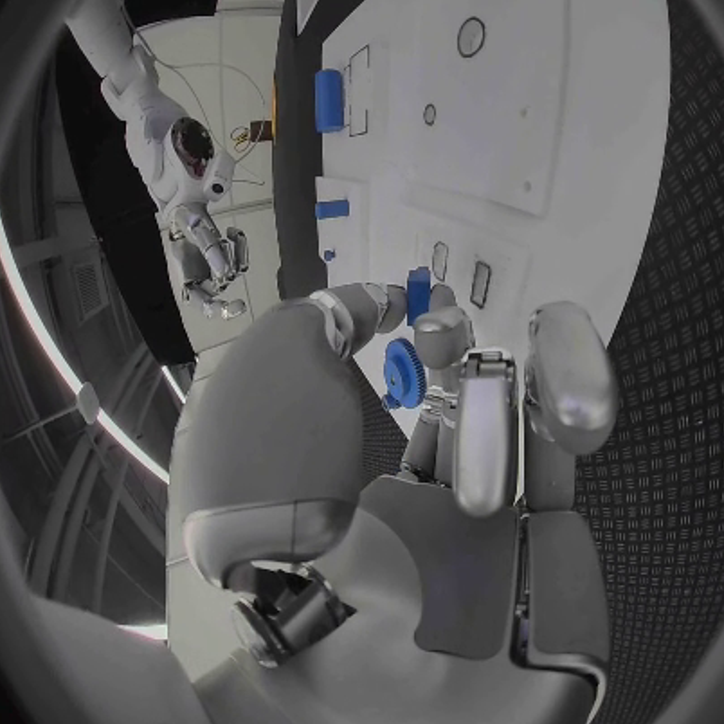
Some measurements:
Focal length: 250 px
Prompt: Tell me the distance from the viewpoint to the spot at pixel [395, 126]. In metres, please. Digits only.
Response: 0.161

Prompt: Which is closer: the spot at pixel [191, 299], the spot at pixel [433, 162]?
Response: spot at pixel [433, 162]

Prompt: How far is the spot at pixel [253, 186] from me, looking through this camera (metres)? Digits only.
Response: 1.389

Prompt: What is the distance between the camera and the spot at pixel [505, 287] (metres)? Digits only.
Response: 0.114

